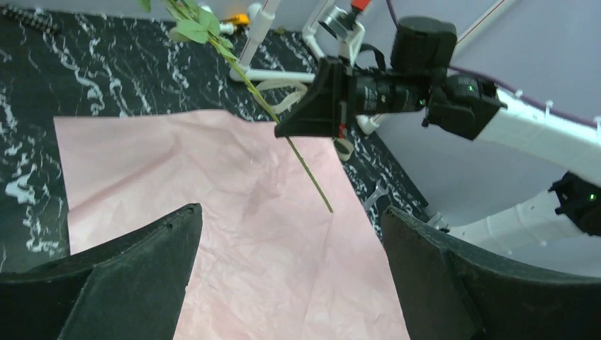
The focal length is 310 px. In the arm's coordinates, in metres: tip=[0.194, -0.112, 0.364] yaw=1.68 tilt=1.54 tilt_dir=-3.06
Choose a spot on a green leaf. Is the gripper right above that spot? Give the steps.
Green leaf: pixel (188, 27)
Where the gripper would land: (144, 327)
Offset right in the picture ≈ -0.075 m (measured in the arm's xy plane; from this camera angle, the point appears right of the landing spot)
Offset up in the picture ≈ 0.268 m
Picture right, in the arm's axes = (cos(yaw), sin(yaw)) = (cos(1.68), sin(1.68)) = (-0.109, 0.994)
Picture up, in the arm's axes = (-sin(yaw), cos(yaw)) = (-0.994, -0.109)
Move = offset right × picture right + offset up × picture up = -0.075 × (-0.109, 0.994) + 0.268 × (-0.994, -0.109) = (-0.258, -0.104) m
Goal = tip + move = (0.194, -0.112) + (-0.258, -0.104) = (-0.064, -0.216) m
Distance to move = √((-0.258)² + (-0.104)²) = 0.278 m
Lined up (within 0.02 m)? 0.278 ≥ 0.02, so no
